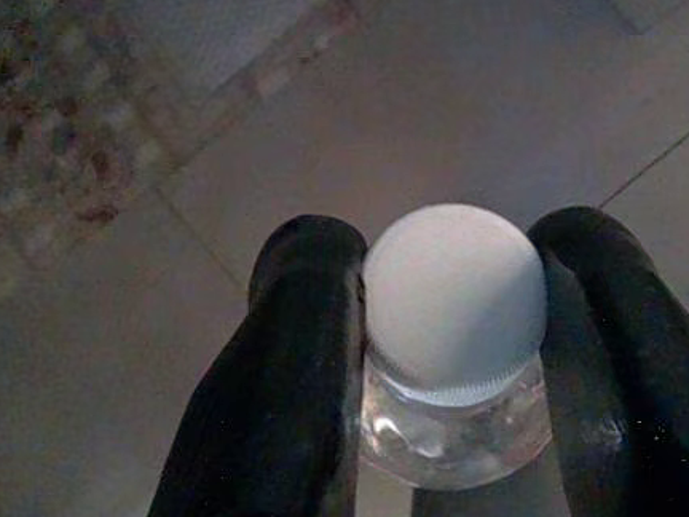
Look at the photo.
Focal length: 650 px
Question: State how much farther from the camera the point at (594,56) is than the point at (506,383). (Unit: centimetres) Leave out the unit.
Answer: 49.9

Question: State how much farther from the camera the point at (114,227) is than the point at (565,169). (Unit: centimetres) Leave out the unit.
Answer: 13.1

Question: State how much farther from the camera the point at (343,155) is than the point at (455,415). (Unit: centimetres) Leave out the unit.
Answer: 55.4

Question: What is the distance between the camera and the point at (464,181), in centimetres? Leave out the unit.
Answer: 62.8

